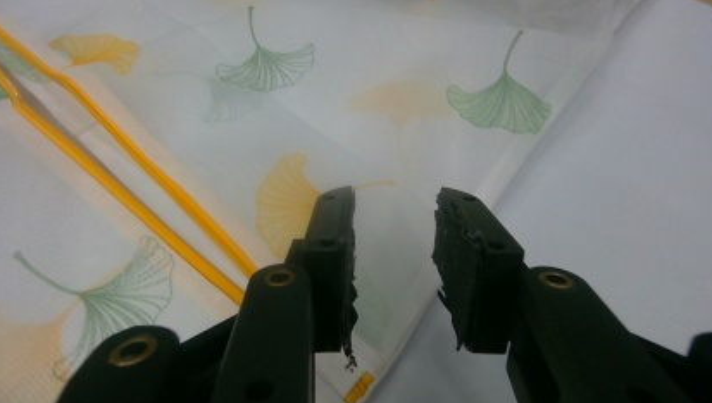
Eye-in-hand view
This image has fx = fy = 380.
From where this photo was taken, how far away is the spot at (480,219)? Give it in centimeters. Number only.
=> 8.7
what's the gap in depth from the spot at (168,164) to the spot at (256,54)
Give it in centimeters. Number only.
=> 3.8
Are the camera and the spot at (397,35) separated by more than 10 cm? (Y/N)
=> Y.
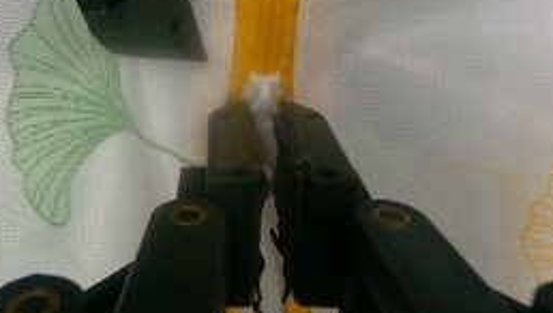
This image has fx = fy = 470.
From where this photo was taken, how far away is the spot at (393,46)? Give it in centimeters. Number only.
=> 11.5
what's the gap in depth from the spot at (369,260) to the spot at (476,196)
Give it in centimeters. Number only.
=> 6.3
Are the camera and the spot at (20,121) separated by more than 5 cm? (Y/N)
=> Y.
